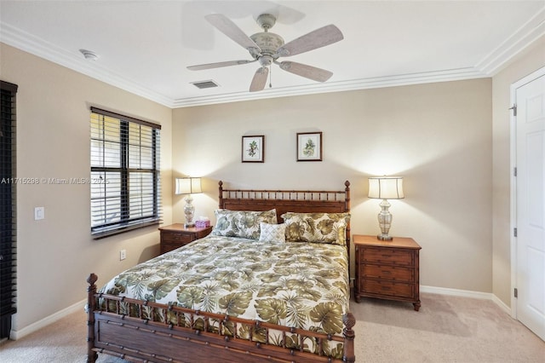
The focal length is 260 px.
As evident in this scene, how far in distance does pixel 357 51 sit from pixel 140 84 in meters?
2.91

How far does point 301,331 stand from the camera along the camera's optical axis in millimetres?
1574

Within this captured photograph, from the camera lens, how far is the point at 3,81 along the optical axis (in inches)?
89.0

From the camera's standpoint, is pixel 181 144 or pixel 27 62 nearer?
pixel 27 62

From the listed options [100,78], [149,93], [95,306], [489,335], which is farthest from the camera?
[149,93]

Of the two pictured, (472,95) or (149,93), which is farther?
(149,93)

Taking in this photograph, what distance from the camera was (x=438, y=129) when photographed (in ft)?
10.7

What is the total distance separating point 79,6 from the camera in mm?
1979

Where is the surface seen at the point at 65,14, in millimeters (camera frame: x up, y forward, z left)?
(1358, 2072, 1682)

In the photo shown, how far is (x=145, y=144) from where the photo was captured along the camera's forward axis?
394cm

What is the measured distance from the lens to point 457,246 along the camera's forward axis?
3.21 metres

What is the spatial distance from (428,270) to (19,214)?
456 centimetres

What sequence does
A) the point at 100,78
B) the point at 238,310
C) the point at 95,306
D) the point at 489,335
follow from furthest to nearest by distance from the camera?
the point at 100,78 > the point at 489,335 > the point at 95,306 > the point at 238,310

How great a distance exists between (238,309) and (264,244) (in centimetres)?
132

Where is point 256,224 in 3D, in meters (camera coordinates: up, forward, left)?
(-0.57, 3.39, 0.21)

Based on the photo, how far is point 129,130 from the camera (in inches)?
144

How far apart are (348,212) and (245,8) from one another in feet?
8.64

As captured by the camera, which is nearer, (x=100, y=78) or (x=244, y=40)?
(x=244, y=40)

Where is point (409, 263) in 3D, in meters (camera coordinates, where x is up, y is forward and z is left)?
(-0.94, 2.92, -1.56)

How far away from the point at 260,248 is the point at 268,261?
436mm

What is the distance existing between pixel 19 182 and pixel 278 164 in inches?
114

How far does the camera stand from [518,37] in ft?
7.81

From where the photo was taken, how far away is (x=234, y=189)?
411cm
